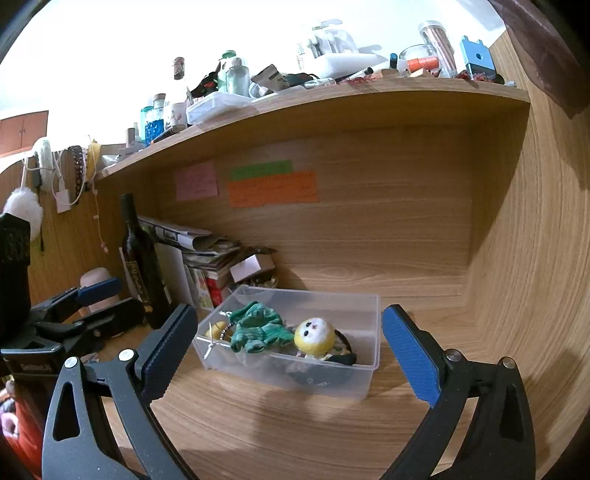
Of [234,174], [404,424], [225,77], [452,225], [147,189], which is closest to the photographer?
[404,424]

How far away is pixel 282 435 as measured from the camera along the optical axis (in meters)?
0.20

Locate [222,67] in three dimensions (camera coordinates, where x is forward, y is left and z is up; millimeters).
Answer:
(336, 135, 352)

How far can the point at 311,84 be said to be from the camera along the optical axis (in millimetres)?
195

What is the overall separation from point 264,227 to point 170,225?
8.32 inches

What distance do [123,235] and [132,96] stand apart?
52.9cm

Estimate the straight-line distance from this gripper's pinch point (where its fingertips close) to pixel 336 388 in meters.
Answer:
0.18

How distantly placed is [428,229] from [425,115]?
21.9cm

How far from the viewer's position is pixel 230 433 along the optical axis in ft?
0.66

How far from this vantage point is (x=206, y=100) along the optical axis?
203mm

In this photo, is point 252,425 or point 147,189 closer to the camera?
point 252,425

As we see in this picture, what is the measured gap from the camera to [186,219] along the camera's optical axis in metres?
0.57

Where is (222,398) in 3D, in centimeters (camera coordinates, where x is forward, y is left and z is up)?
(25.5, 9.5, -21.4)

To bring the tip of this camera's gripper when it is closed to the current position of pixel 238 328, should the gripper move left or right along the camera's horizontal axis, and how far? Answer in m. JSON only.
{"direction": "left", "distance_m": 0.066}

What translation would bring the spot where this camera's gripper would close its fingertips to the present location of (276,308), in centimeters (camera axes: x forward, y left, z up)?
(28.9, 2.7, -8.3)

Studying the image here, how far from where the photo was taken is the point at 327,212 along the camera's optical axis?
0.44m

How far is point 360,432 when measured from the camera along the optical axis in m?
0.19

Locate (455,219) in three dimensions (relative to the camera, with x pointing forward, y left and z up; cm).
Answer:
(35.1, -31.9, 4.9)

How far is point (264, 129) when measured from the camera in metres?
0.29

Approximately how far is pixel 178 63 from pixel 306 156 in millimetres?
308

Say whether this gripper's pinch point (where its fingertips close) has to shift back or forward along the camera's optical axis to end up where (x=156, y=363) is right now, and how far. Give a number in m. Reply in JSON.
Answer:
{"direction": "back", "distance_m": 0.062}

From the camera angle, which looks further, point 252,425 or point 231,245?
point 231,245

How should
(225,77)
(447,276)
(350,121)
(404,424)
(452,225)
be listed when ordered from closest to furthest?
(404,424) → (350,121) → (225,77) → (452,225) → (447,276)

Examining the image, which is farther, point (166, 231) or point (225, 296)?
point (225, 296)

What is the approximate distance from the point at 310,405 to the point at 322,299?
0.592 feet

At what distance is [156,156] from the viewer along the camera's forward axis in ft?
1.03

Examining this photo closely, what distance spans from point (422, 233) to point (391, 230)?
0.06m
